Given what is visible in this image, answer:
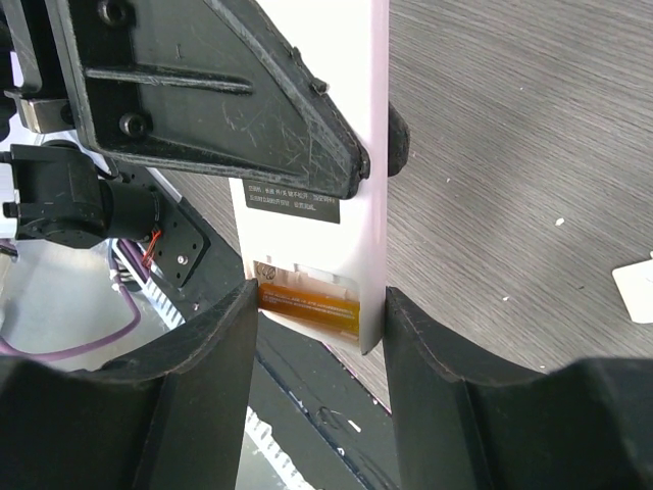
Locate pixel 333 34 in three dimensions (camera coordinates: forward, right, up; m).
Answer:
(0.091, 0.001, 0.048)

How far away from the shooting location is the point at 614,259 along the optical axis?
24.4 cm

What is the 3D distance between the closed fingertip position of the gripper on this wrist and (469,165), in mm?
191

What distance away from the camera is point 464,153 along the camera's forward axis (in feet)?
0.96

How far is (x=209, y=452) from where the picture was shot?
85 mm

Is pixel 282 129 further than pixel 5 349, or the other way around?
pixel 5 349

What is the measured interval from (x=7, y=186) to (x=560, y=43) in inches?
16.91

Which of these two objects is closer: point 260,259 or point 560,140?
point 260,259

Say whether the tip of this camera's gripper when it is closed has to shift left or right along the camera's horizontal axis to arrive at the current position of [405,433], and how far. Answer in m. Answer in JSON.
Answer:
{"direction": "right", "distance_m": 0.023}

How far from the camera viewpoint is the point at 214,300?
41.2 cm

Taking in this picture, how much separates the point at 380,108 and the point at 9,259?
30.83 inches

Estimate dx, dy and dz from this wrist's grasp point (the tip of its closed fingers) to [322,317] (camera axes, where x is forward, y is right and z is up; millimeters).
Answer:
(-18, 1, -6)

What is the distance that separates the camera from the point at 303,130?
9.5 cm

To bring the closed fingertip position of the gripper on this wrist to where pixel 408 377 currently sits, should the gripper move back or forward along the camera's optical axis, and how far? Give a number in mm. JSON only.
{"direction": "back", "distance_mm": 52}

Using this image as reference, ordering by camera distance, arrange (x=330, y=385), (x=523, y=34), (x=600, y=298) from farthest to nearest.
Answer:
1. (x=330, y=385)
2. (x=523, y=34)
3. (x=600, y=298)

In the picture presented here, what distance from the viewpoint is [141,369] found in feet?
0.23

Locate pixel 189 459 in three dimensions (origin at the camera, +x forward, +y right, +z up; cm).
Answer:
(7.4, -2.6, -4.0)

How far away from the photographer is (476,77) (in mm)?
289

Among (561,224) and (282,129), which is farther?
(561,224)

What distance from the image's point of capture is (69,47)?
104 mm

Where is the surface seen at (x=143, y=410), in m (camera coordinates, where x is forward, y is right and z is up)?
(0.054, -0.025, -0.023)

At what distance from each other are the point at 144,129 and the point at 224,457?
0.306 feet

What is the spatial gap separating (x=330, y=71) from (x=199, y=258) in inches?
14.12

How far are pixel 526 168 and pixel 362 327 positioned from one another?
0.21 m

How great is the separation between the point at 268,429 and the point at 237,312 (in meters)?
0.31

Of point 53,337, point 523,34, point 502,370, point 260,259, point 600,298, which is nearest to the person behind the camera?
point 502,370

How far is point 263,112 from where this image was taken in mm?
98
